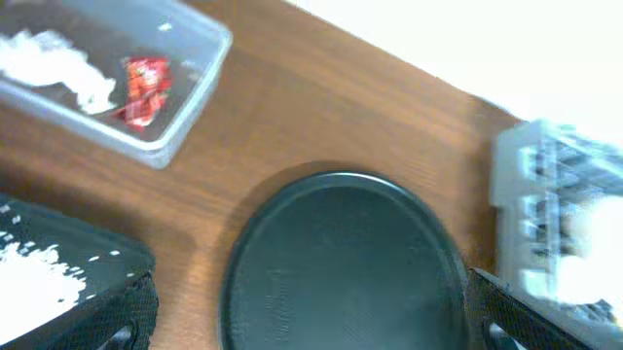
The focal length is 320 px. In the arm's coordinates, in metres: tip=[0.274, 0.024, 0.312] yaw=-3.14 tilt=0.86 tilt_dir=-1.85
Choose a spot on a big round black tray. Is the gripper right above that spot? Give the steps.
Big round black tray: pixel (340, 262)
Going straight down, the gripper lands at: (229, 292)
Error right in the picture ≈ 0.145 m
Error up in the picture ≈ 0.041 m
Picture right, in the arm's axes = (cos(yaw), sin(yaw)) = (cos(-3.14), sin(-3.14)) = (-1.000, -0.002)
Picture up, in the arm's axes = (-sin(yaw), cos(yaw)) = (0.002, -1.000)
Move = error right × picture right + error up × picture up = 0.145 × (-1.000, -0.002) + 0.041 × (0.002, -1.000) = (-0.145, -0.041) m
Goal = tip + move = (0.274, 0.024) + (-0.145, -0.041) = (0.129, -0.017) m
Distance to move = √((-0.145)² + (-0.041)²) = 0.151 m
Lined up (within 0.02 m)? 0.151 ≥ 0.02, so no
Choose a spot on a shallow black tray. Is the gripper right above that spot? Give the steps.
Shallow black tray: pixel (58, 228)
Going straight down, the gripper lands at: (229, 292)
Error right in the picture ≈ -0.191 m
Error up in the picture ≈ 0.063 m
Picture right, in the arm's axes = (cos(yaw), sin(yaw)) = (cos(-3.14), sin(-3.14)) = (-1.000, -0.002)
Picture up, in the arm's axes = (-sin(yaw), cos(yaw)) = (0.002, -1.000)
Move = error right × picture right + error up × picture up = -0.191 × (-1.000, -0.002) + 0.063 × (0.002, -1.000) = (0.191, -0.063) m
Goal = tip + move = (0.274, 0.024) + (0.191, -0.063) = (0.465, -0.039) m
Distance to move = √(0.191² + (-0.063)²) = 0.201 m
Lined up (within 0.02 m)? 0.201 ≥ 0.02, so no
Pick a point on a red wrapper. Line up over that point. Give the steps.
Red wrapper: pixel (144, 83)
Going straight down, the gripper lands at: (229, 292)
Error right in the picture ≈ -0.135 m
Error up in the picture ≈ 0.252 m
Picture right, in the arm's axes = (cos(yaw), sin(yaw)) = (cos(-3.14), sin(-3.14)) = (-1.000, -0.002)
Picture up, in the arm's axes = (-sin(yaw), cos(yaw)) = (0.002, -1.000)
Move = error right × picture right + error up × picture up = -0.135 × (-1.000, -0.002) + 0.252 × (0.002, -1.000) = (0.136, -0.252) m
Goal = tip + move = (0.274, 0.024) + (0.136, -0.252) = (0.410, -0.228) m
Distance to move = √(0.136² + (-0.252)²) = 0.286 m
Already lined up (within 0.02 m)? 0.286 ≥ 0.02, so no
